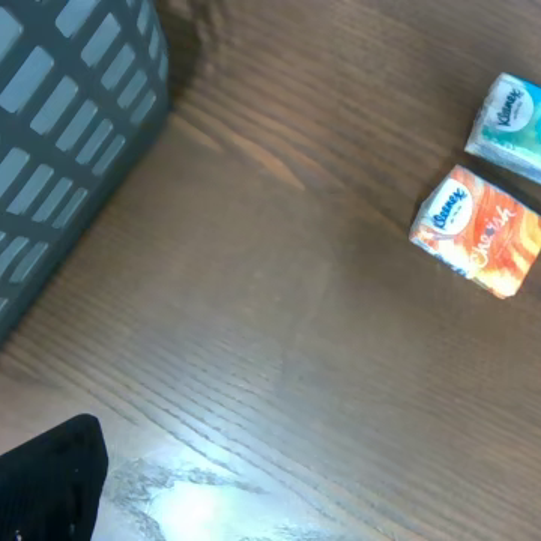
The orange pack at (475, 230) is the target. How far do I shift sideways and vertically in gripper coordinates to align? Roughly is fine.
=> Right 9 centimeters; down 4 centimeters.
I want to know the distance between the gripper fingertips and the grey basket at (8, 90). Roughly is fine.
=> 18 centimeters.
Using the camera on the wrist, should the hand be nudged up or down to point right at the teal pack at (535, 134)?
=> Up.
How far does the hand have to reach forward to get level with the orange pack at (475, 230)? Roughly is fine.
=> 21 centimeters.
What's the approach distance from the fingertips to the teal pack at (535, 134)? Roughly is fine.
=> 24 centimeters.
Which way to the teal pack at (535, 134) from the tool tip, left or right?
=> Right.
